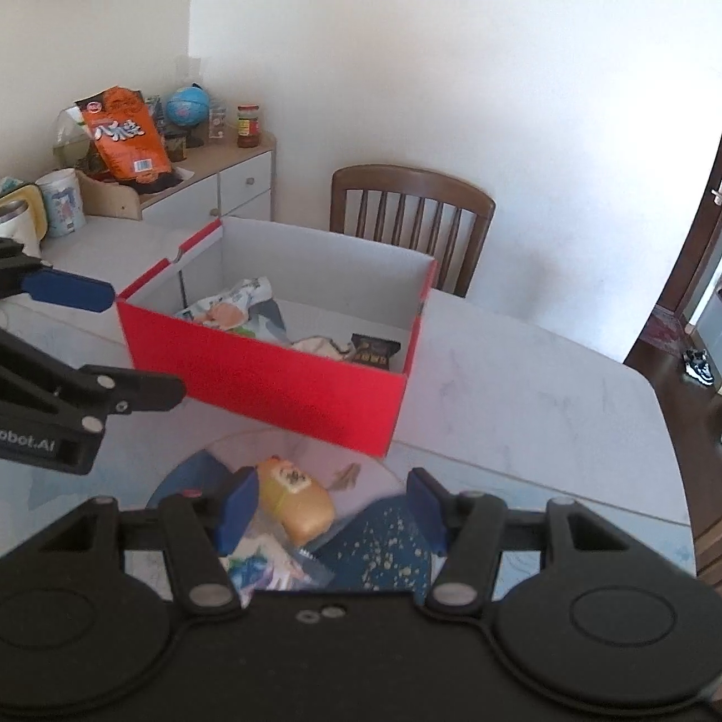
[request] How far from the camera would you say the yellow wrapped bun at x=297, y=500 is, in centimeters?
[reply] 29.1 cm.
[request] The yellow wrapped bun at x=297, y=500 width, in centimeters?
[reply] 4.5 cm.
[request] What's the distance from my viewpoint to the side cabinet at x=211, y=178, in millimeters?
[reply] 901 mm.
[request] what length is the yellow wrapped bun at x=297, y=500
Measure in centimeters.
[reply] 7.4 cm.
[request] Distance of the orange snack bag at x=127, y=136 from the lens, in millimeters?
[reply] 646 mm.
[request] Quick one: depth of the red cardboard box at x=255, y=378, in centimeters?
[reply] 34.9 cm.
